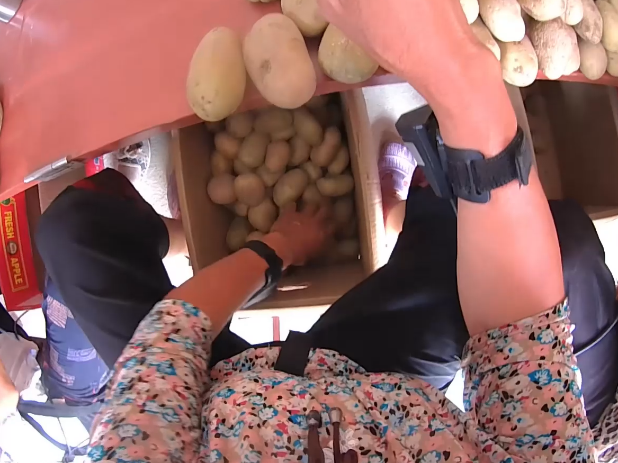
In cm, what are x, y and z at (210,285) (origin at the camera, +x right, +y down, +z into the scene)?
(-10.9, 6.0, 34.7)

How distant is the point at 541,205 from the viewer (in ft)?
0.569

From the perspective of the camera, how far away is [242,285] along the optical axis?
37.0 centimetres

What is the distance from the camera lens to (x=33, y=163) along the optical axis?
342mm

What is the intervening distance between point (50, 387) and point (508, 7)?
35.57 inches

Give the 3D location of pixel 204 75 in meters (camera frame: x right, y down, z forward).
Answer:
(-0.089, -0.137, 0.252)

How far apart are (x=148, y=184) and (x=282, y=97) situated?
600 millimetres

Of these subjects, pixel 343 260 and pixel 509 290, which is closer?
pixel 509 290

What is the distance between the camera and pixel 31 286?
650 millimetres

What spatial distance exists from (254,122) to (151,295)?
33.7 centimetres

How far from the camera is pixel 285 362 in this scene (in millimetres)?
330

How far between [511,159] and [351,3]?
0.121 m

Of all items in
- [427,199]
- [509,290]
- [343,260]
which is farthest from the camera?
[343,260]

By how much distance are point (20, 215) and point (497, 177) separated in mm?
1024

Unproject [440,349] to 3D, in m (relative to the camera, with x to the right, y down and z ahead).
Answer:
(0.134, 0.117, 0.294)

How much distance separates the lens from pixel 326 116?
1.849 ft

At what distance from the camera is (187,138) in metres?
0.505

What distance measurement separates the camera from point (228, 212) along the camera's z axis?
63.4 centimetres

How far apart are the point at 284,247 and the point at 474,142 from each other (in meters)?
0.315

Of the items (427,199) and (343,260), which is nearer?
(427,199)

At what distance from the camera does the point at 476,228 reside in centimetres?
19.9

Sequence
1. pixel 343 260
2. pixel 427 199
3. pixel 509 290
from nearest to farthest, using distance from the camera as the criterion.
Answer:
pixel 509 290
pixel 427 199
pixel 343 260
